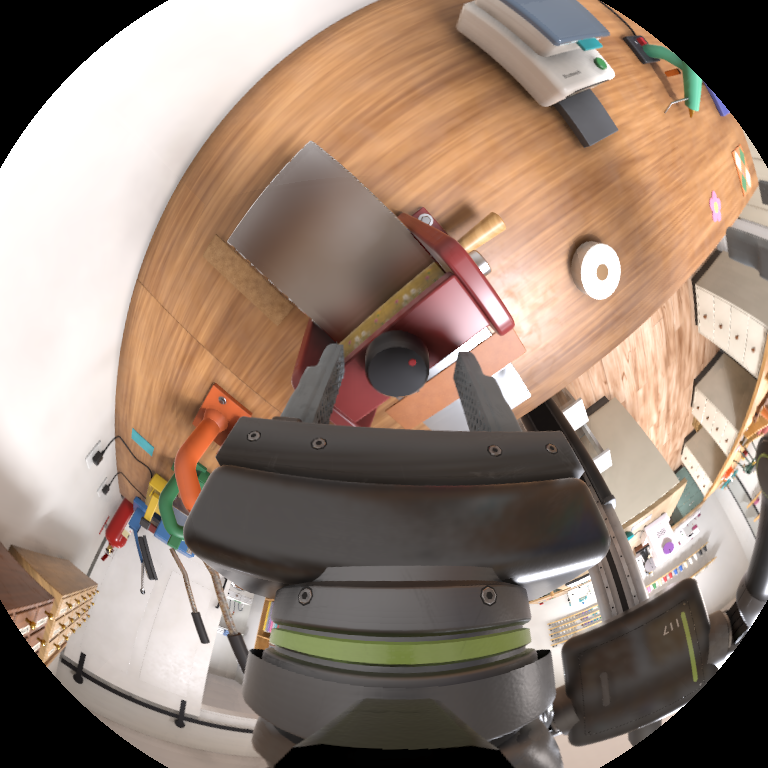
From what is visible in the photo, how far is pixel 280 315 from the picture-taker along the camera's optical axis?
335 mm

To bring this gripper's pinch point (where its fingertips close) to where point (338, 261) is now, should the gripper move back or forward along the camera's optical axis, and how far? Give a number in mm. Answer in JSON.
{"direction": "forward", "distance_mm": 43}

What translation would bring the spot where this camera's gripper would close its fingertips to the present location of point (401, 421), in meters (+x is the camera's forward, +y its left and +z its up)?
(0.133, -0.010, -0.056)

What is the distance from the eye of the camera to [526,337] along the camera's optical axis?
33.8cm

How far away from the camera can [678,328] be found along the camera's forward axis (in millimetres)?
1037

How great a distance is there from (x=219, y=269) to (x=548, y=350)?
1.615ft

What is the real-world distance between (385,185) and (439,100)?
0.137 metres

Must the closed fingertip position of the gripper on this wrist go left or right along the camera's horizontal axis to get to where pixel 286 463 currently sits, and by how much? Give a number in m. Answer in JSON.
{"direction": "left", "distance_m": 0.036}

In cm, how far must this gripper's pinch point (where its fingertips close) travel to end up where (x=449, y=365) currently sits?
10.7

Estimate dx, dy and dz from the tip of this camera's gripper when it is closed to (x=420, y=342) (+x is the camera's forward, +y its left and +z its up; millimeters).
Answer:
(-9, -11, 10)

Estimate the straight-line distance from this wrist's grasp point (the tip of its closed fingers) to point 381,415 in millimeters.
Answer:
271

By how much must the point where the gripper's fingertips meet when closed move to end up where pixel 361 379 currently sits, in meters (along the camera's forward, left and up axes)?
(0.013, 0.025, -0.011)

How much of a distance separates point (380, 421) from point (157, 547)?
1.921 meters

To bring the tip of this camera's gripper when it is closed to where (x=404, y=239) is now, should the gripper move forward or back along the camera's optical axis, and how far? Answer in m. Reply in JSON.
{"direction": "forward", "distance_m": 0.031}

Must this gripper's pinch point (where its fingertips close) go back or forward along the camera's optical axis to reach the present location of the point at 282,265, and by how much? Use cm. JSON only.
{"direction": "forward", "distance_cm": 4.5}

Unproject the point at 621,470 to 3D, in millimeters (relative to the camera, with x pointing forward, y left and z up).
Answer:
(1014, -1338, -487)

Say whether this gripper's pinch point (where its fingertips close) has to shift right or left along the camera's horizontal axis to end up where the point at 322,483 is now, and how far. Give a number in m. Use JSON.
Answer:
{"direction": "left", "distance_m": 0.025}

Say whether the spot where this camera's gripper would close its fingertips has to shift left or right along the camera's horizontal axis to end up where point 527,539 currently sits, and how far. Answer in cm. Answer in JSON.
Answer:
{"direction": "right", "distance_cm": 2.2}

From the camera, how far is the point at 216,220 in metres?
0.259

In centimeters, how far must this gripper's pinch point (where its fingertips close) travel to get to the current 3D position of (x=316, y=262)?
12.1
